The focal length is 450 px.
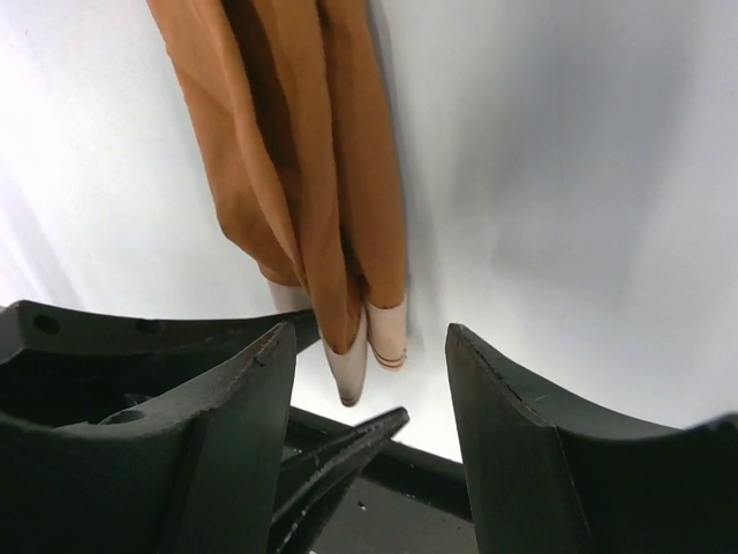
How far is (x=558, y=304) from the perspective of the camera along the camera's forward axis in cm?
17.3

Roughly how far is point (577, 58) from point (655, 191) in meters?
0.047

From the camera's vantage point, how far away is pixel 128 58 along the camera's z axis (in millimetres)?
245

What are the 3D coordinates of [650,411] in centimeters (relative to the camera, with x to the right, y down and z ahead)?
(10.8, 5.1, 17.1)

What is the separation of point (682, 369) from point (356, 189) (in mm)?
133

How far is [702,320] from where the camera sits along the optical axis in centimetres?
14.7

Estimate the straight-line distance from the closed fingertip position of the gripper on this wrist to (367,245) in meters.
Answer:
0.038

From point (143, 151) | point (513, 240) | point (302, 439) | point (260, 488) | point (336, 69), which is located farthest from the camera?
point (302, 439)

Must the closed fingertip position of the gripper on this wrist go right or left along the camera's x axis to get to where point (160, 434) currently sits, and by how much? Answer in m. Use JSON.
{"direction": "left", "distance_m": 0.027}

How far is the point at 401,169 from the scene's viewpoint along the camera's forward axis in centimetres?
18.4

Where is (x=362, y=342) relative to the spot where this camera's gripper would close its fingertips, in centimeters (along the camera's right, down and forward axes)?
(-0.2, 1.1, 5.1)

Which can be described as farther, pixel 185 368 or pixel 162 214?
pixel 162 214

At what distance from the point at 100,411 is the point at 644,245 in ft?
0.614

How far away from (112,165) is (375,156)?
22.5 centimetres

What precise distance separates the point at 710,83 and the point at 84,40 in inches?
11.93

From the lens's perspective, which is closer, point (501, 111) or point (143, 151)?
point (501, 111)

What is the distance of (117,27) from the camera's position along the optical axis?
23.9 cm

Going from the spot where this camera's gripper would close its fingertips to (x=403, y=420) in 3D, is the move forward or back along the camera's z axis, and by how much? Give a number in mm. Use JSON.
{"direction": "forward", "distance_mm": 30}

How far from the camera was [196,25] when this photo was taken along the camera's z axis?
16.3 cm

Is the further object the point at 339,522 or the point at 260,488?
the point at 339,522

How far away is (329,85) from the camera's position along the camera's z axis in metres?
0.152

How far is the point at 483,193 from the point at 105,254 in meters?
0.321

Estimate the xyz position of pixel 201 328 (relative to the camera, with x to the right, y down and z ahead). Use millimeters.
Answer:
(-67, 20, 179)

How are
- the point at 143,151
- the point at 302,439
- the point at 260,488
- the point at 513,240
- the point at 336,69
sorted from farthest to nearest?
the point at 302,439
the point at 143,151
the point at 513,240
the point at 336,69
the point at 260,488

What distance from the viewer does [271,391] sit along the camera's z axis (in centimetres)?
11.6

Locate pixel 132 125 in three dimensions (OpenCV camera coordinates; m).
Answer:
(-0.142, -0.091, 0.270)

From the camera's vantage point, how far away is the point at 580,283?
6.48 inches
